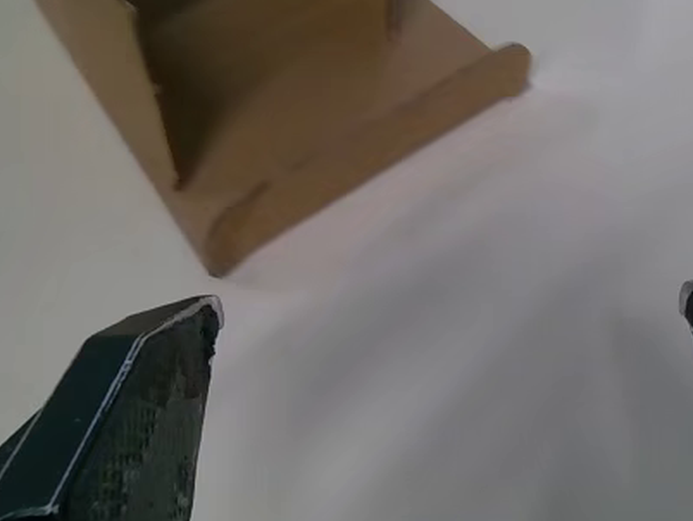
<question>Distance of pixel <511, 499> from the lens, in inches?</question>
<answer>4.9</answer>
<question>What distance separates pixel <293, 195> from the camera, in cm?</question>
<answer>15.9</answer>
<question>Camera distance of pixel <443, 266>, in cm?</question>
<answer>15.5</answer>
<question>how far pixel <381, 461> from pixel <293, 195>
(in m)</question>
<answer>0.064</answer>
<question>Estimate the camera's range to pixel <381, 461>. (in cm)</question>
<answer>13.1</answer>
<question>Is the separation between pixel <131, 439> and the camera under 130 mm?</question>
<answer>Yes.</answer>
